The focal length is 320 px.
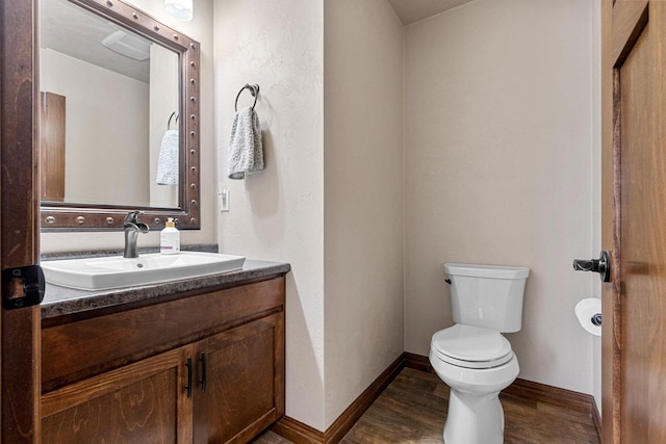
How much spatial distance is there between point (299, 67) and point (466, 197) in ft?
4.22

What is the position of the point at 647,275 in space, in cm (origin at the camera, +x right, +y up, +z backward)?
(48, -8, -50)

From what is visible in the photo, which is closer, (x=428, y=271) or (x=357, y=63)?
(x=357, y=63)

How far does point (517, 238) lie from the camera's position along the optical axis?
1916 millimetres

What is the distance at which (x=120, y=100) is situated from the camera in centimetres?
155

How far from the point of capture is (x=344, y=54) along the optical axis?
1.57 metres

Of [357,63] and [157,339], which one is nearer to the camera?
[157,339]

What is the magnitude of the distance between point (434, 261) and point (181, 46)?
6.45 ft

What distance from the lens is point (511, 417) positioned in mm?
1691

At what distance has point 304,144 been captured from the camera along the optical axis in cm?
149

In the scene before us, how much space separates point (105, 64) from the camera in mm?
1496

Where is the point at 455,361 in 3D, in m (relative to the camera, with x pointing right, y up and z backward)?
(0.53, -0.61, -1.41)

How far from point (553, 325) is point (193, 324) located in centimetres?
187

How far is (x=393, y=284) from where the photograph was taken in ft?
6.95

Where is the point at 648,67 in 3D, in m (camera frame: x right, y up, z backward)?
(0.47, 0.23, -0.49)

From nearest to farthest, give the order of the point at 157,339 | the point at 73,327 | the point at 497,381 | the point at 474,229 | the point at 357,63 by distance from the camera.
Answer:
the point at 73,327
the point at 157,339
the point at 497,381
the point at 357,63
the point at 474,229

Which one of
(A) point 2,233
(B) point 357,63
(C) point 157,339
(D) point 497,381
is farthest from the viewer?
(B) point 357,63

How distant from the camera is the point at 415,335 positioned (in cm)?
224

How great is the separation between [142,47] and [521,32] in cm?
209

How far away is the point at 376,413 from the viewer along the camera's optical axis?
1.72 meters

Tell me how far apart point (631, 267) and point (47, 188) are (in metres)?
1.85

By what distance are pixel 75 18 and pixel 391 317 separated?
7.27ft

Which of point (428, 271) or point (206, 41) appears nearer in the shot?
point (206, 41)
